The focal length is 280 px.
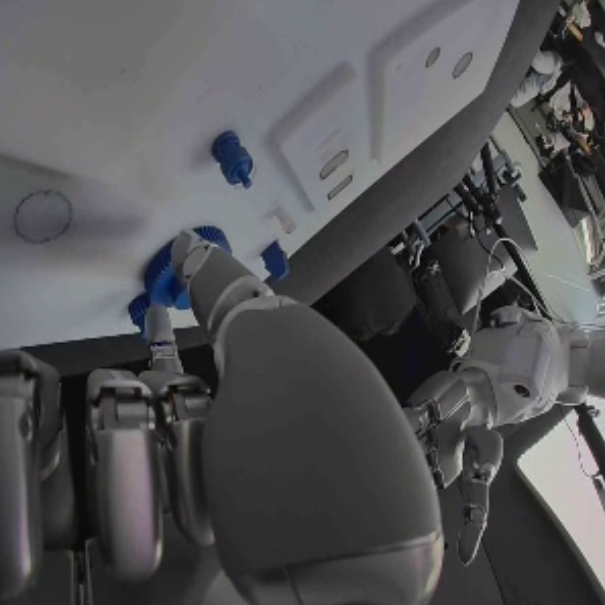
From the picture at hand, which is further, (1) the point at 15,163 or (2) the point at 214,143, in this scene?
(2) the point at 214,143

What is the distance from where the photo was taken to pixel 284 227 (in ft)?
0.632

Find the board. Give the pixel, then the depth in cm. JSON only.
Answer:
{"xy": [111, 60], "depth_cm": 4.6}

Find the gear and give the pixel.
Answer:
(168, 273)

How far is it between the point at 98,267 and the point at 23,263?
0.126 ft

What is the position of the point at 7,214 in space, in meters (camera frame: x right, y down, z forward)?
(-0.090, -0.027, 0.051)

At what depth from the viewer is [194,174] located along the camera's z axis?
0.110 m

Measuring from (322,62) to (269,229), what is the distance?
116 mm

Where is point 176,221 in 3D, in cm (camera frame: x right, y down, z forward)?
(-6.1, -3.4, 12.4)

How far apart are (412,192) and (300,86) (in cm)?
37.4

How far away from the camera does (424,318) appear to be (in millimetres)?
2578

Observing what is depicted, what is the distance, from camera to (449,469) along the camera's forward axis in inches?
9.71

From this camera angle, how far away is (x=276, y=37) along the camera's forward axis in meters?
0.084

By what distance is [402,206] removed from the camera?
46.0cm

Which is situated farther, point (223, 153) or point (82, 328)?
point (82, 328)

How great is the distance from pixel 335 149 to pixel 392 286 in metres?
1.285

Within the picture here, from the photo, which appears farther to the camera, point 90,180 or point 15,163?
point 90,180

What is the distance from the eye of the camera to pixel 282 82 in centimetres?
10.4

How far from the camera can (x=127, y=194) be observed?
89mm
